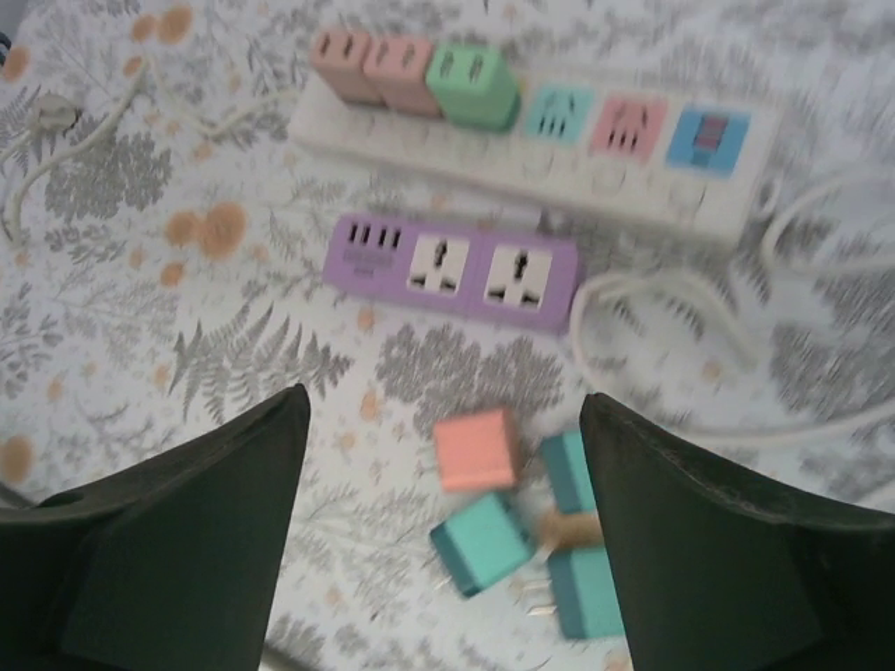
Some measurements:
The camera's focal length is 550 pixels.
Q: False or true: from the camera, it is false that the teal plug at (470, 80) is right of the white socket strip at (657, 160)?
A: true
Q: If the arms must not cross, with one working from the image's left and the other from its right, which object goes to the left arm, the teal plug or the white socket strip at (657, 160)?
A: the teal plug
